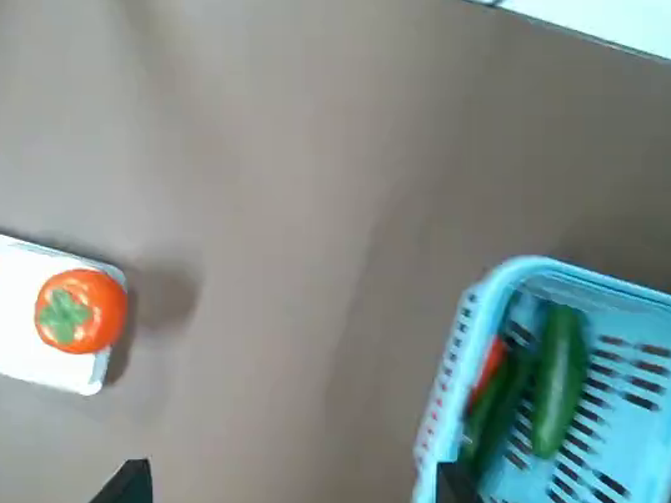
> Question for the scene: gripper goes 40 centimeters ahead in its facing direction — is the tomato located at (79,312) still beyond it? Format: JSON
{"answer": false}
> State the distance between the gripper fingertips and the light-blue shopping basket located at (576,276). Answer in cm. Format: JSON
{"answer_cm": 34.0}
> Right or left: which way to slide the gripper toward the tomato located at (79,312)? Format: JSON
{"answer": "left"}
